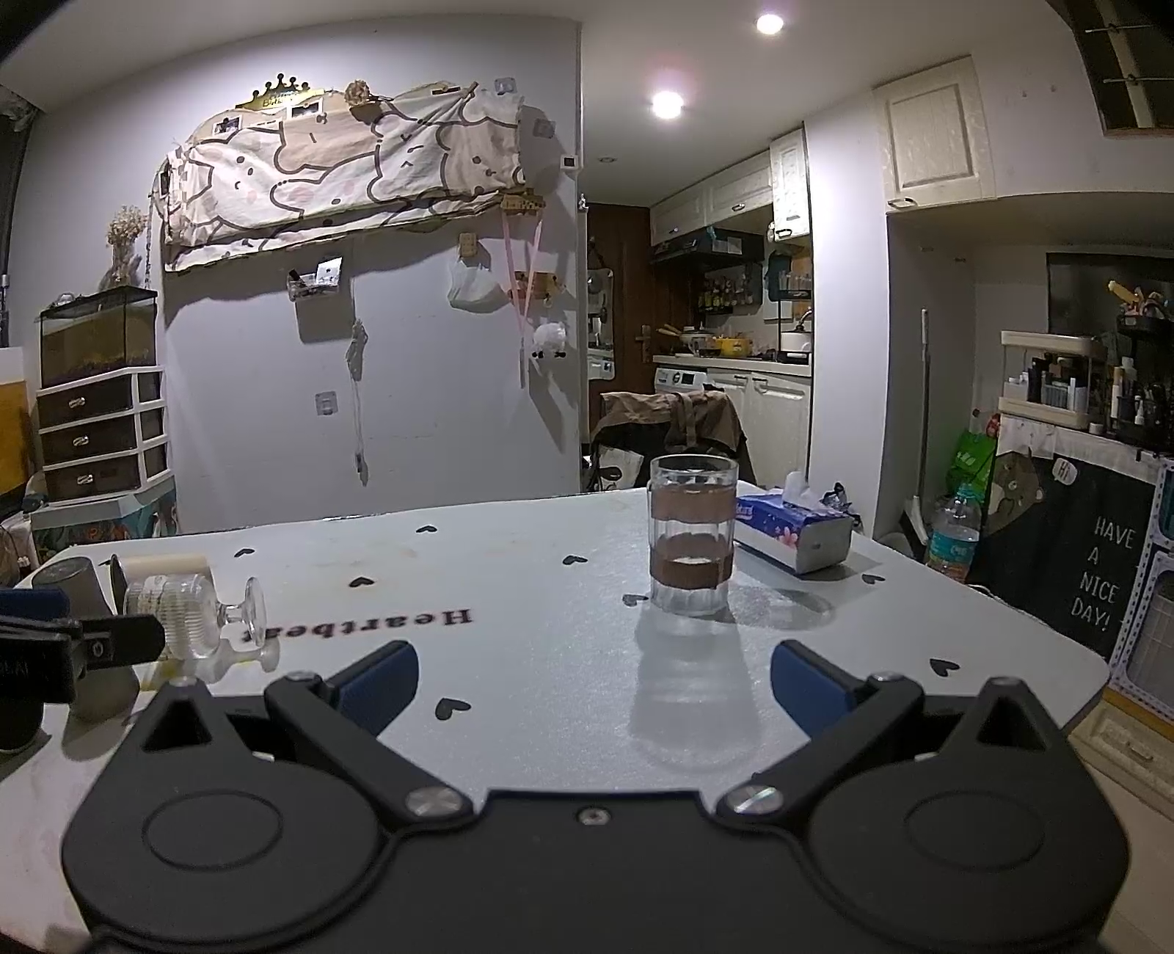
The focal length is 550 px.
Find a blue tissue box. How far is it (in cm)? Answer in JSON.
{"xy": [808, 541], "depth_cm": 52.2}
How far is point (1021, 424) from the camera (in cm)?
121.7
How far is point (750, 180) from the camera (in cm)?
223.1
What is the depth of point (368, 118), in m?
1.016
